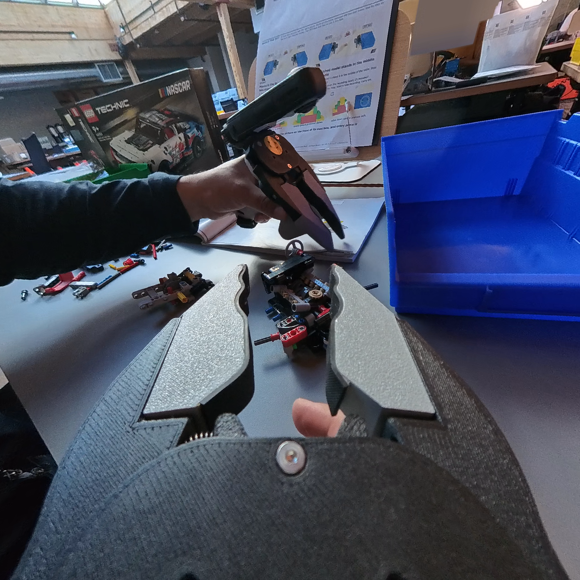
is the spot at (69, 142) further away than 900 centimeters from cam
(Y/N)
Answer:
N
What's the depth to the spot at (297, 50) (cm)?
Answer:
50.1 centimeters
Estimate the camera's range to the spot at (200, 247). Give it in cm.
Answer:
42.8 centimeters
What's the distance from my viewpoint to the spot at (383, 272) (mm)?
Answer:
282 millimeters
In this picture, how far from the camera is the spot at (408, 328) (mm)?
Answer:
89 millimeters
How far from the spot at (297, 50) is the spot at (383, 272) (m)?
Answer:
0.529 meters
